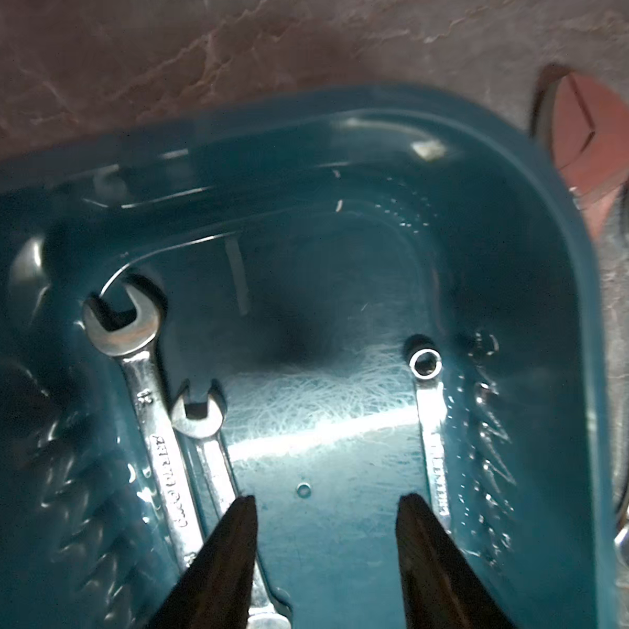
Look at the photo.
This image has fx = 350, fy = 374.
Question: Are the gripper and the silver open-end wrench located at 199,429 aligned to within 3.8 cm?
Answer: No

